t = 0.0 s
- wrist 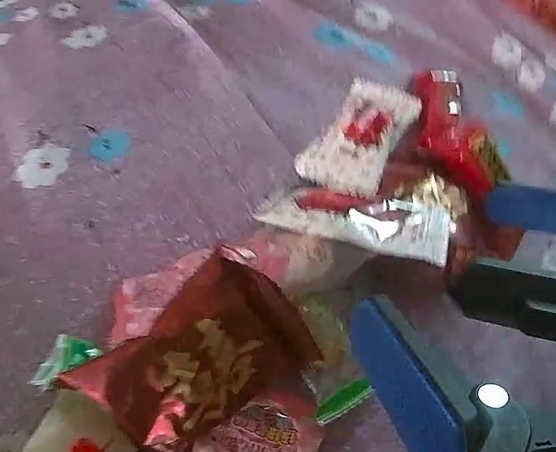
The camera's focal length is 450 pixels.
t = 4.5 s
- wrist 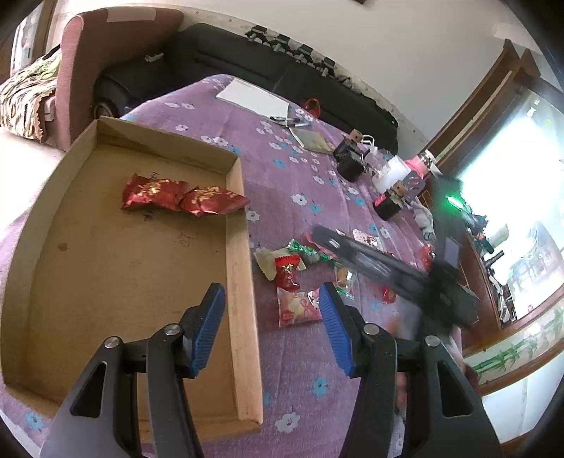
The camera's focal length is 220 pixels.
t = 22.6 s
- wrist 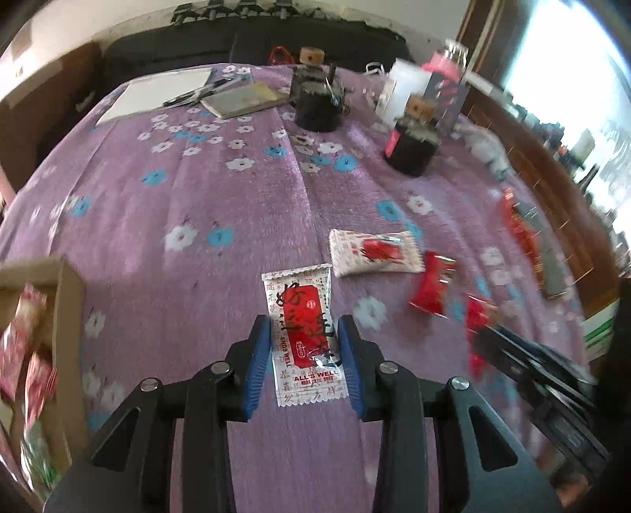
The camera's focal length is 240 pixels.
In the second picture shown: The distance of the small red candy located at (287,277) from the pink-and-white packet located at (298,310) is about 0.038 meters.
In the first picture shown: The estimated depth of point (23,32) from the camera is 0.230 meters.
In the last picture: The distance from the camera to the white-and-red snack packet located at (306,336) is 0.115 meters.
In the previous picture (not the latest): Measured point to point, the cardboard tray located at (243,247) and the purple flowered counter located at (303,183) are 0.211 meters apart.
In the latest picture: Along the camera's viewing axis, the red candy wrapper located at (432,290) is 0.167 meters out.
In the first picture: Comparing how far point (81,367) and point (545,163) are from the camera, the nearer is point (81,367).
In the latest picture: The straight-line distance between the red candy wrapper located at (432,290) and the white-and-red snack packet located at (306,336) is 0.111 meters.
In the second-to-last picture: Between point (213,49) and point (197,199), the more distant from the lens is point (213,49).
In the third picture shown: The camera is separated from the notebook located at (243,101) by 0.289 meters.
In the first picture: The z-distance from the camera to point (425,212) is 0.176 meters.
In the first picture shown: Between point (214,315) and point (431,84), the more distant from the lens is point (431,84).
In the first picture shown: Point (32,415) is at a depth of 0.134 meters.
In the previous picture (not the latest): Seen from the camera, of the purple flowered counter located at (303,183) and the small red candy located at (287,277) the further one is the purple flowered counter.
